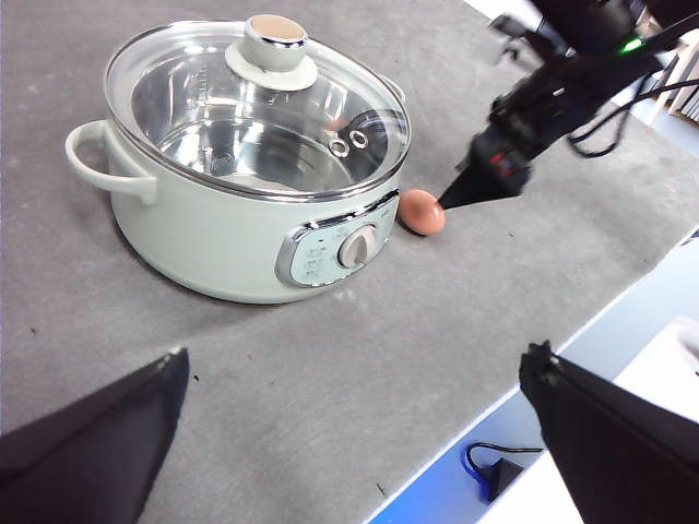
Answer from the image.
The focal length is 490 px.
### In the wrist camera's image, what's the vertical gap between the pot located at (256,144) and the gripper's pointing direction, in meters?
0.009 m up

